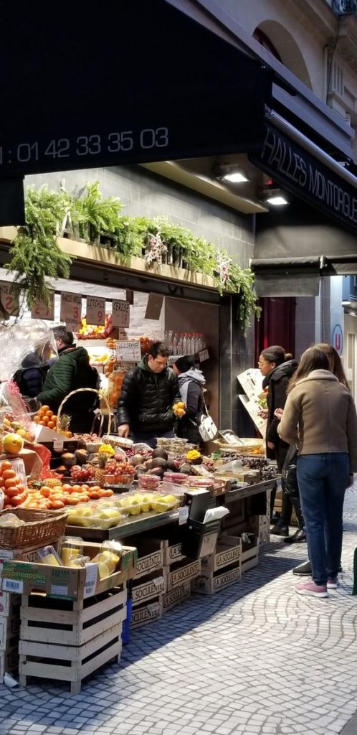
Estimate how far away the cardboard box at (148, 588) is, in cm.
557.0
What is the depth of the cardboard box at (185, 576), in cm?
602.3
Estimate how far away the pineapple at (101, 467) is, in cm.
656.2
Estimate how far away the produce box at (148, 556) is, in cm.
564.8
